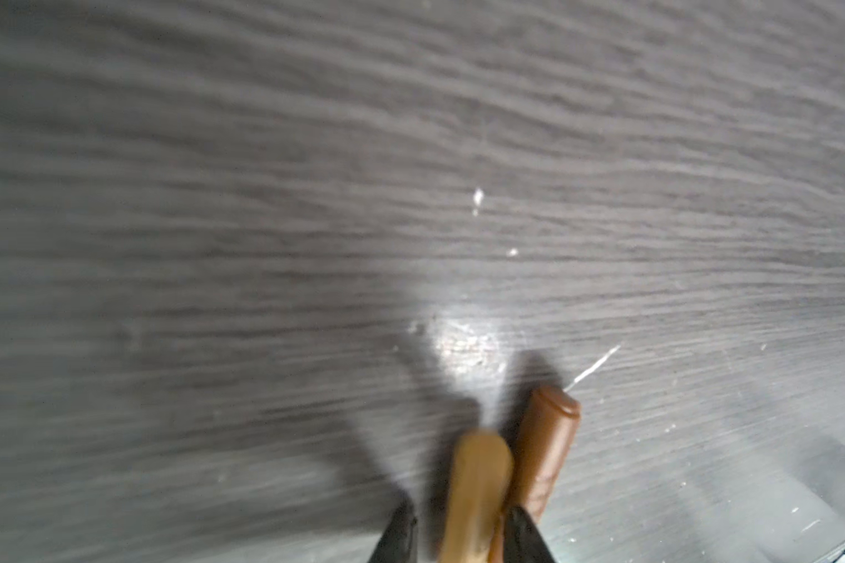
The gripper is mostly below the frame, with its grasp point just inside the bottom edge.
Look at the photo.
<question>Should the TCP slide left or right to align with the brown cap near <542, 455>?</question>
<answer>right</answer>
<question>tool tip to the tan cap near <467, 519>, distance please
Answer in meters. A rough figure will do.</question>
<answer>approximately 0.01 m</answer>
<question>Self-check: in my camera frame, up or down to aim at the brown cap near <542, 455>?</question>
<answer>up</answer>
